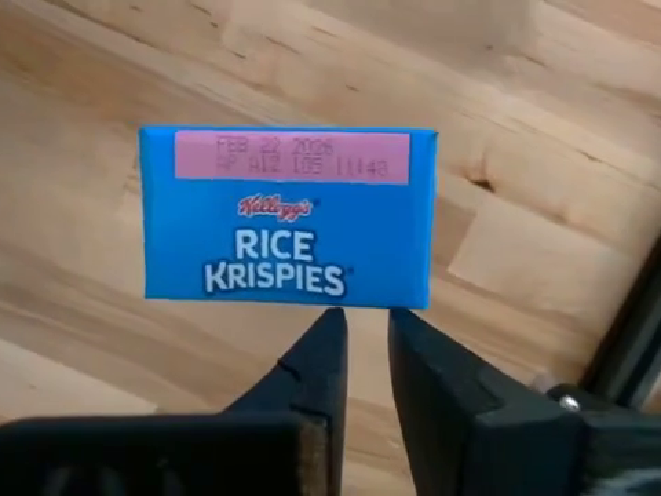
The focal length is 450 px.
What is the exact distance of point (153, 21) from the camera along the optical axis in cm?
21.6

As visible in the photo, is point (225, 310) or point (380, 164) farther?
point (225, 310)

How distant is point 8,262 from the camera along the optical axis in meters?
0.24

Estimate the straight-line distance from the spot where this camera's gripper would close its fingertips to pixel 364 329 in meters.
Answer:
0.13

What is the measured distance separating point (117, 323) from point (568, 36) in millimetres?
267

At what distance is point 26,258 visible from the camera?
9.30 inches

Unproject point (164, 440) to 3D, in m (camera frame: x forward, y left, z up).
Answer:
(0.036, 0.013, -0.015)

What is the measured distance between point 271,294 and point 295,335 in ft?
0.45

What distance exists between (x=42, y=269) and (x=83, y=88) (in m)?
0.10

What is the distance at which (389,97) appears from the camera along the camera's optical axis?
0.22m

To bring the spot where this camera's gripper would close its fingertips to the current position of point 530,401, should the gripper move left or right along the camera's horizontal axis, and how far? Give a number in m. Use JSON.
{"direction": "right", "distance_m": 0.018}

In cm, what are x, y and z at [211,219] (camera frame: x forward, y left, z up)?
(10.2, 2.7, 0.6)

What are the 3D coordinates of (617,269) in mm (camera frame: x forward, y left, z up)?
(222, -143, -11)

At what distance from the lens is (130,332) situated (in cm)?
24.0

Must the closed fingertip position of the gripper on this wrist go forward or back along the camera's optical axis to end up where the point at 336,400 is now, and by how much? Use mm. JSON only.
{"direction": "back", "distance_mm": 45}

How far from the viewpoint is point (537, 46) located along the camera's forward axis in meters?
0.21

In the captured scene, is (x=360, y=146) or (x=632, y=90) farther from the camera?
(x=632, y=90)

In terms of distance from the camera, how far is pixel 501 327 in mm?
229

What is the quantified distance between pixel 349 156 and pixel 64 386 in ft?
0.77

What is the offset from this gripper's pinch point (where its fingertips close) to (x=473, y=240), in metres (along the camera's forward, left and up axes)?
(0.114, -0.061, 0.022)

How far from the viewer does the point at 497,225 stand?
22.2 centimetres

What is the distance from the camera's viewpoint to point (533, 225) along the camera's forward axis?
22.1cm

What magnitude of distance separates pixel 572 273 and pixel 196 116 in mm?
204

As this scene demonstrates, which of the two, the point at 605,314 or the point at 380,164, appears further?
the point at 605,314

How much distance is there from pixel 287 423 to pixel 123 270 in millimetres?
226
